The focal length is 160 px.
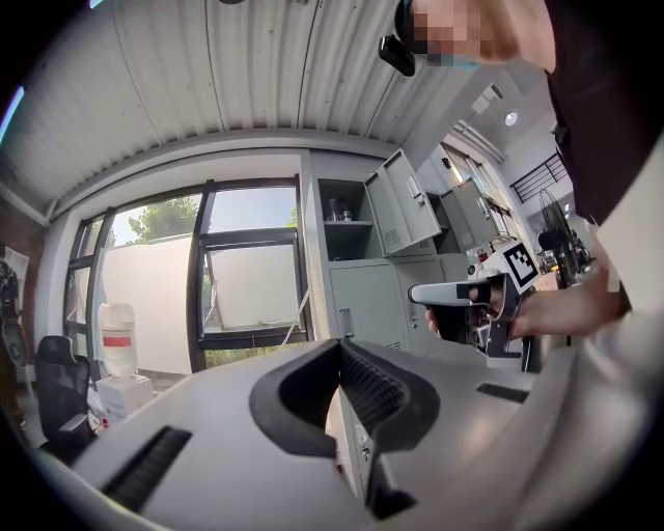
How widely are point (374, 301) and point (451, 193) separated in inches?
35.42

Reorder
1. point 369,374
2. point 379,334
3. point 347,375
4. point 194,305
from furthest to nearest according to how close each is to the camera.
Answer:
1. point 194,305
2. point 379,334
3. point 347,375
4. point 369,374

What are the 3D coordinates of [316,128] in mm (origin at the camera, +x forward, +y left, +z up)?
(1247, 177, 1364)

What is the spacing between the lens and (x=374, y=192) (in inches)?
28.33

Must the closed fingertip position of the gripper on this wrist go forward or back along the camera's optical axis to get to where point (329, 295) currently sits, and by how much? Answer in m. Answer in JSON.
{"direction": "forward", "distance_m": 0.454}

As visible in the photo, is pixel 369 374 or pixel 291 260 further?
pixel 291 260

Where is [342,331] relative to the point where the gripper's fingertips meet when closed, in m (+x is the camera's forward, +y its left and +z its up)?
(0.429, -0.021, -0.181)

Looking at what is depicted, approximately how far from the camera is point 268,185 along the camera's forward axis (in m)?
1.424

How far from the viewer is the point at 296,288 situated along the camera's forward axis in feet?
4.296

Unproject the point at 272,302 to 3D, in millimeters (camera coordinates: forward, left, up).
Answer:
(1245, 524, -303)

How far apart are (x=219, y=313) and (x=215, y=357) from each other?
1.198 feet

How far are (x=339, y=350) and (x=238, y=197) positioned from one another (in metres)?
1.758

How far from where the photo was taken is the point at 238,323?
1144 mm

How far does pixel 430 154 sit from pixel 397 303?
178.7 cm

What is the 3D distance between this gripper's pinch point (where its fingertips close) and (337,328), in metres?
0.460

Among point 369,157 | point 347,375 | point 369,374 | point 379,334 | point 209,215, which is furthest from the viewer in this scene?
point 369,157

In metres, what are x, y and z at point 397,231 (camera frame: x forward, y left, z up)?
(0.607, -0.256, 0.141)

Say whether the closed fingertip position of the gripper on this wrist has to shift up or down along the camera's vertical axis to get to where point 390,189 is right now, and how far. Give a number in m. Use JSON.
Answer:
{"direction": "up", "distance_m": 0.392}

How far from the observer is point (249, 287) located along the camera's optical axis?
1.224 meters

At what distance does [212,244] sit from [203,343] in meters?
0.818

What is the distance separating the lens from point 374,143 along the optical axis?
1404 millimetres

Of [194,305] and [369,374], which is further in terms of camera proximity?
[194,305]

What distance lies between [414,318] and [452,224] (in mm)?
697

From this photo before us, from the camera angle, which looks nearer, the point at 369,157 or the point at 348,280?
the point at 348,280

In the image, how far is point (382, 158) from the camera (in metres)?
1.516

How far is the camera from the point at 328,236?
2.551 ft

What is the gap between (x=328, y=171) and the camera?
4.220 ft
